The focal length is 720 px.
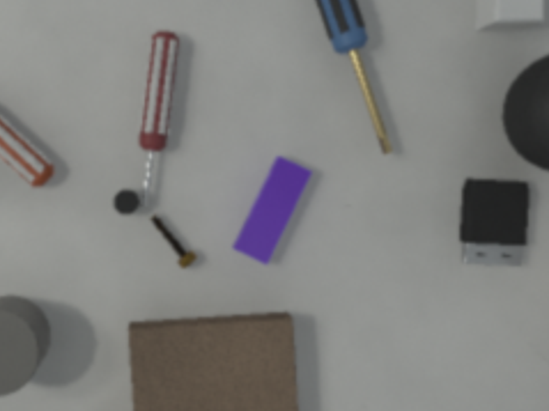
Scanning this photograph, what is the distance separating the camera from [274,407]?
41.0 cm

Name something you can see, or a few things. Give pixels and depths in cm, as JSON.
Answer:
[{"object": "block", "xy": [272, 210], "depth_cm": 41.6}, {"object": "cylinder", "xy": [1, 345], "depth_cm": 36.5}, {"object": "bolt", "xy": [175, 244], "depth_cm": 41.1}, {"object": "cap", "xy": [127, 203], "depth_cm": 40.0}, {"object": "box", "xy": [212, 384], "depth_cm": 40.4}, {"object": "screwdriver", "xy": [157, 97], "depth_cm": 39.8}]

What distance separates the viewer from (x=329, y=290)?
43.4 centimetres

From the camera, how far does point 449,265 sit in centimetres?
44.5

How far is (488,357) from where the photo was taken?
45.1 cm

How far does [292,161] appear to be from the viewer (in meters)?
0.428

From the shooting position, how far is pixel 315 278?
1.420ft

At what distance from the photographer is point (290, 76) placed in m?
0.426
